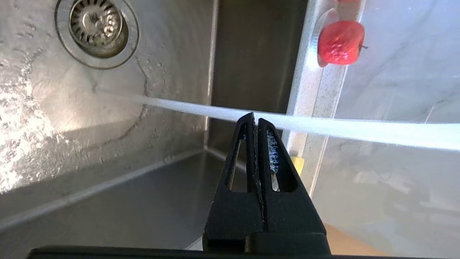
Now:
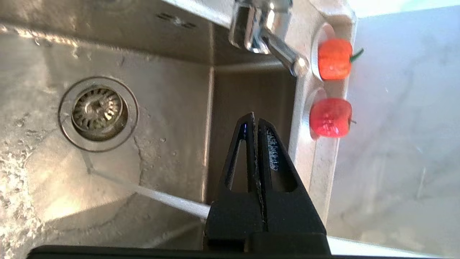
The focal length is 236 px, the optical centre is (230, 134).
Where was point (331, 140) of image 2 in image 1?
[339, 68]
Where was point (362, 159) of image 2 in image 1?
[368, 90]
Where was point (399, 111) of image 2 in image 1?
[416, 37]
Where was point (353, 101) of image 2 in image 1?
[366, 25]
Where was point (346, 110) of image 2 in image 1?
[358, 34]
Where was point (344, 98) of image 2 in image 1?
[358, 19]
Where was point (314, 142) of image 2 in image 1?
[321, 71]
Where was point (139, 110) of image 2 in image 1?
[140, 29]
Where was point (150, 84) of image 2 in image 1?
[150, 0]
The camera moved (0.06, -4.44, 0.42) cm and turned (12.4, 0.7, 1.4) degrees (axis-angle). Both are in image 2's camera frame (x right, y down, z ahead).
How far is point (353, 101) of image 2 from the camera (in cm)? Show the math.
Match in image 1: (366, 25)
Lens distortion: small
Corrected for the turn = (366, 25) rotated by (-12.4, -0.7, -1.4) degrees = (351, 80)
Parallax in y = 80 - 101 = -21 px
Pixels from centre = 80 - 134 = -54 px
Depth = (focal length * move down - pixels from centre * move ahead) / parallax = (236 * (-4.44) - (-54) * 0.42) / (-21) = (-1047.84 - (-22.68)) / (-21) = -1025.16 / (-21) = 48.8 cm
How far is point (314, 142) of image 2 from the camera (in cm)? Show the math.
Match in image 1: (321, 71)
Lens distortion: small
Corrected for the turn = (321, 71) rotated by (-12.4, -0.7, -1.4) degrees = (314, 122)
Parallax in y = 122 - 142 = -20 px
Pixels from centre = 122 - 134 = -12 px
Depth = (focal length * move down - pixels from centre * move ahead) / parallax = (236 * (-4.44) - (-12) * 0.42) / (-20) = (-1047.84 - (-5.04)) / (-20) = -1042.8 / (-20) = 52.1 cm
